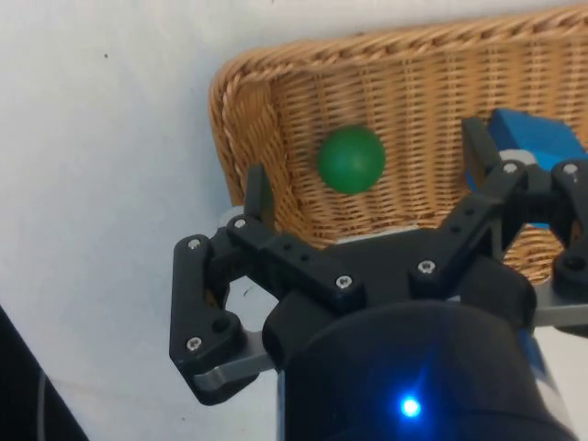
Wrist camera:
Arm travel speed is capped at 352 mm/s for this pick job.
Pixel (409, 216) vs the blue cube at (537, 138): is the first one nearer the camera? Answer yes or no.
no

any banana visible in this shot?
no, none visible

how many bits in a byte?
8 bits

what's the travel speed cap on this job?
352 mm/s

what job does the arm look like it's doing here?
It looks like it's reaching in to pick something out of, or having just dropped something into, the container below.

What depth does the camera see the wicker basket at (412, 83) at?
35.0 centimeters

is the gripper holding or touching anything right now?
The jaws are open and don't appear to be holding anything.

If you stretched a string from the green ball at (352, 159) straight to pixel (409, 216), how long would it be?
9.1 centimeters

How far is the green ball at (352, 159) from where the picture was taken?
34.7 centimeters

